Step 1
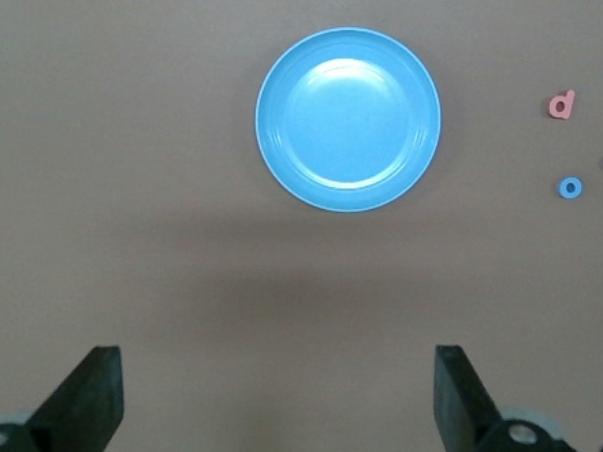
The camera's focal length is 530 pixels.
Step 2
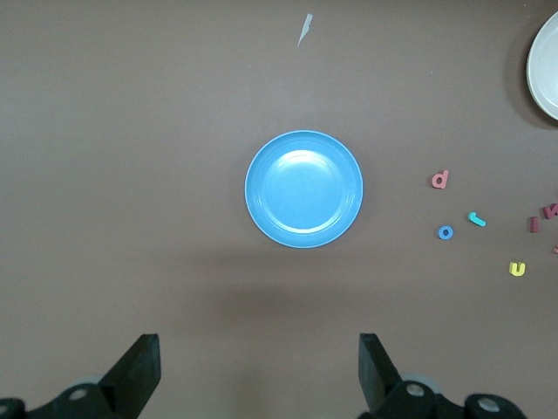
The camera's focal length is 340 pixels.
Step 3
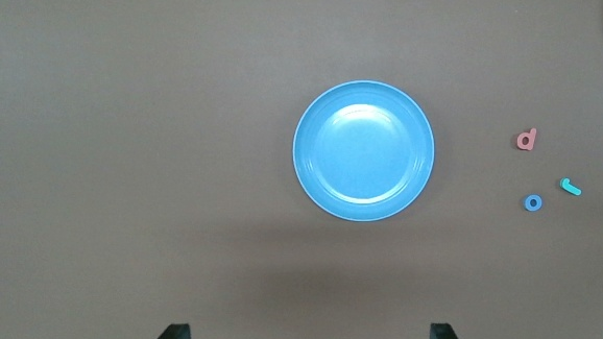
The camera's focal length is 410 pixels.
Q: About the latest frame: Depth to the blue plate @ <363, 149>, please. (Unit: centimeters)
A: Around 58.3 centimeters.
